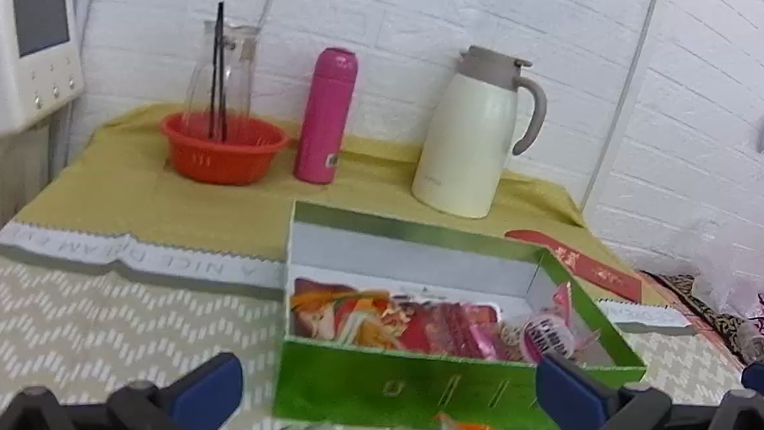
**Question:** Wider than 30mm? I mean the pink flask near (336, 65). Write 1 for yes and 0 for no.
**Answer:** 1

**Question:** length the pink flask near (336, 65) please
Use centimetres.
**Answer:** It's 20.3cm long.

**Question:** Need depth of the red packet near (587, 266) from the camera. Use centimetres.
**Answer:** Approximately 70.4cm.

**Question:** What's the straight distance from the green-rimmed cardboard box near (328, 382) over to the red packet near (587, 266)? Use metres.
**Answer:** Around 0.530m, point to point.

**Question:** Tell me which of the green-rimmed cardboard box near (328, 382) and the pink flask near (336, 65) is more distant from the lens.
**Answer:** The pink flask, I'd say.

